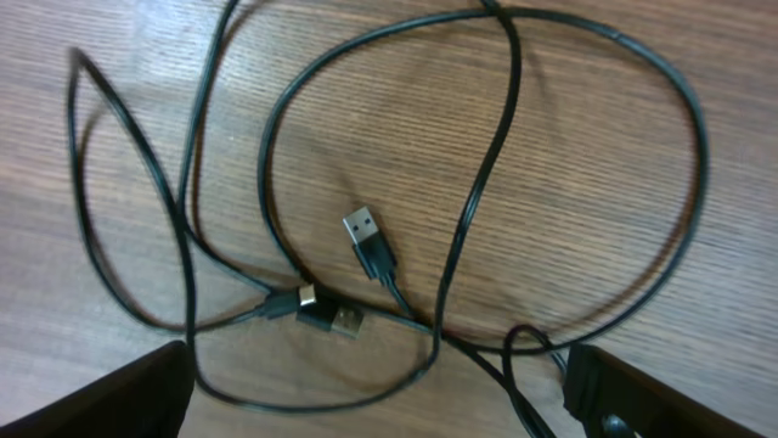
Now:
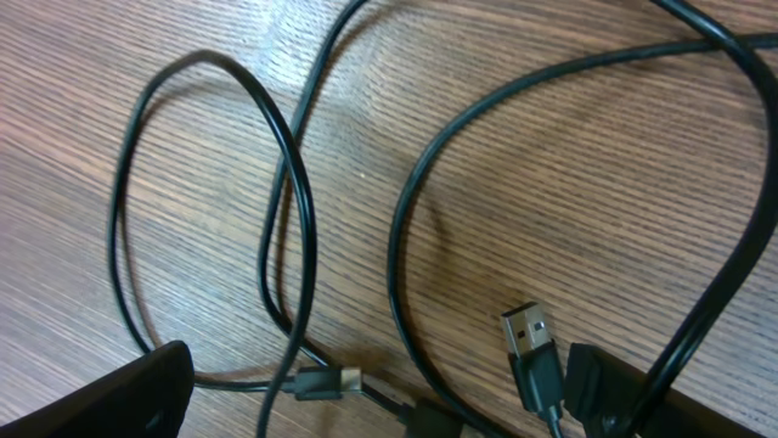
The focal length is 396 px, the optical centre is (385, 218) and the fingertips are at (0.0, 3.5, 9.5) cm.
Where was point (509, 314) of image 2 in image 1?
[346, 216]
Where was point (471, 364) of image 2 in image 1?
[333, 261]
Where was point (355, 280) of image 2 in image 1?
[242, 218]
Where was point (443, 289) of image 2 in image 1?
[304, 211]
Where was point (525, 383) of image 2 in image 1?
[367, 262]
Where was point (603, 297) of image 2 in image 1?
[409, 194]
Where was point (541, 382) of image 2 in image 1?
[377, 259]
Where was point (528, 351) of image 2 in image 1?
[363, 239]
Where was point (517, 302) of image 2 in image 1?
[354, 209]
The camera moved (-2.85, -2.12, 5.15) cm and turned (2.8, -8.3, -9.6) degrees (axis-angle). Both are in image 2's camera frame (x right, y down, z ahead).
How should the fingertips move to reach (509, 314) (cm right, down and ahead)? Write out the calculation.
Same point in image 1: (346, 216)
Lens distortion: small
Corrected for the turn = (346, 216) rotated by (-2.8, 8.3, 9.6) degrees = (402, 234)
Shift in x = 402 - 509 = -107 px
Pixels from centre = 402 - 385 = 17 px
Depth = (focal length × move right - pixels from centre × move ahead) / shift = (396 × (-2.85) - 17 × 5.15) / (-107) = (-1128.6 - 87.55) / (-107) = -1216.15 / (-107) = 11.4 cm
Right of the camera = (x - centre x) × depth / focal length = (509 - 385) × 11.4 / 396 = 3.6 cm
Down from the camera = (y - centre y) × depth / focal length = (314 - 218) × 11.4 / 396 = 2.8 cm
From the fingertips = (right, down, depth) - fingertips = (3.6, 2.8, 11.4) - (0.0, 3.5, 9.5) = (3.6, -0.7, 1.9) cm
Would the fingertips close on that exact spot? no
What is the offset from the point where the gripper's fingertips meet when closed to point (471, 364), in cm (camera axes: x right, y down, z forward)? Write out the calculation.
Same point in image 1: (333, 261)
Lens distortion: small
Corrected for the turn = (333, 261) rotated by (-2.8, 8.3, 9.6) degrees = (382, 276)
Shift in x = 382 - 471 = -89 px
Pixels from centre = 382 - 385 = -3 px
Depth = (focal length × move right - pixels from centre × move ahead) / shift = (396 × (-2.85) - (-3) × 5.15) / (-89) = (-1128.6 - (-15.45)) / (-89) = -1113.15 / (-89) = 12.5 cm
Right of the camera = (x - centre x) × depth / focal length = (471 - 385) × 12.5 / 396 = 2.7 cm
Down from the camera = (y - centre y) × depth / focal length = (364 - 218) × 12.5 / 396 = 4.6 cm
From the fingertips = (right, down, depth) - fingertips = (2.7, 4.6, 12.5) - (0.0, 3.5, 9.5) = (2.7, 1.1, 3.0) cm
Would the fingertips close on that exact spot? no
